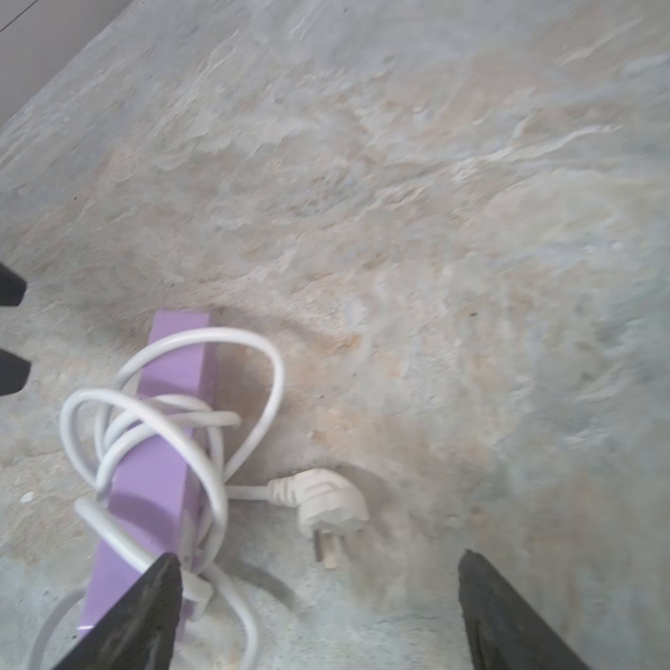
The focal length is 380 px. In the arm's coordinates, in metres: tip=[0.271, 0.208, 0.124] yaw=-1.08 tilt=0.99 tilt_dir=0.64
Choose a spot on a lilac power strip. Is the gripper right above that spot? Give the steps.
Lilac power strip: at (154, 498)
Going straight down, the gripper lands at: (371, 575)
Error right in the picture ~ -0.089 m
Error up in the picture ~ 0.027 m
Picture right, in the arm's axes = (cos(yaw), sin(yaw)) = (cos(-1.08), sin(-1.08)) = (0.471, -0.882)
Picture up, in the arm's axes = (-sin(yaw), cos(yaw)) = (0.882, 0.471)
Move = error right * picture right + error up * picture up = -0.089 * (0.471, -0.882) + 0.027 * (0.882, 0.471) = (-0.018, 0.091) m
Target = tip + move = (0.271, 0.208) + (-0.018, 0.091) = (0.253, 0.299) m
Length of the move = sqrt((-0.018)**2 + 0.091**2) = 0.093 m
Lined up (within 0.02 m)? 0.093 >= 0.02, so no
